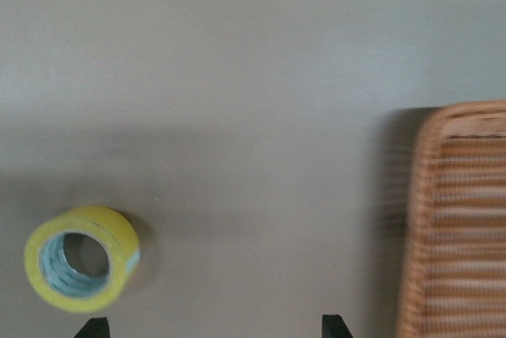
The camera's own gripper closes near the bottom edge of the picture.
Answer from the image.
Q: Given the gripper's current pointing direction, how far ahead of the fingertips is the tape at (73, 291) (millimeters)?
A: ~230 mm
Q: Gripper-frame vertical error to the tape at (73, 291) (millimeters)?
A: 79 mm down
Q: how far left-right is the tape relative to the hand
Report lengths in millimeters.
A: 173 mm to the left
